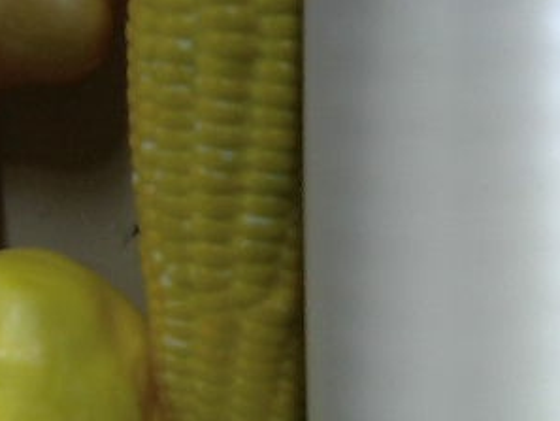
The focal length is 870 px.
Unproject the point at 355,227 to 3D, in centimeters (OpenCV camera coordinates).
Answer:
(0.9, 0.2, 10.4)

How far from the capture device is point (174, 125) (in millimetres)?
135

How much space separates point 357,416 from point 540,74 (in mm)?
45

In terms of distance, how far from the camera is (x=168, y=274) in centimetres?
14.2

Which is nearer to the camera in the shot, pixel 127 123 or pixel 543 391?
pixel 543 391

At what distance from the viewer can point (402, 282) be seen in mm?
101

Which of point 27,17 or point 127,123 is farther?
point 127,123

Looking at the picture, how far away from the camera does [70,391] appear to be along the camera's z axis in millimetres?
158

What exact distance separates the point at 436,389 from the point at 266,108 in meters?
0.050

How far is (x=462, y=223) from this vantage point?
9.9 cm

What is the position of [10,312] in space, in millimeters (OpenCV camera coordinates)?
(-48, 18, 160)

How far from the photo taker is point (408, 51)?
0.101 metres

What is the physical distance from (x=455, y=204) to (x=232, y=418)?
0.063 meters

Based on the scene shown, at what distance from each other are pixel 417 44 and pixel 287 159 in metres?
0.033

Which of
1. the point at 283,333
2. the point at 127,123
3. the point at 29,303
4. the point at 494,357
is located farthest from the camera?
the point at 127,123

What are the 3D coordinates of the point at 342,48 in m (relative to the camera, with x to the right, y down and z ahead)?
(0.008, -0.019, 0.106)

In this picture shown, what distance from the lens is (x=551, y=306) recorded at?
0.329 feet

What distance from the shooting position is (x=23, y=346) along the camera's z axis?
0.158 meters

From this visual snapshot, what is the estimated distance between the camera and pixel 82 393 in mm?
159

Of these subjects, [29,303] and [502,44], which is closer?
[502,44]

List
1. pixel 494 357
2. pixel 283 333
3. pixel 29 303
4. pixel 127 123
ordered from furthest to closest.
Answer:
pixel 127 123 → pixel 29 303 → pixel 283 333 → pixel 494 357
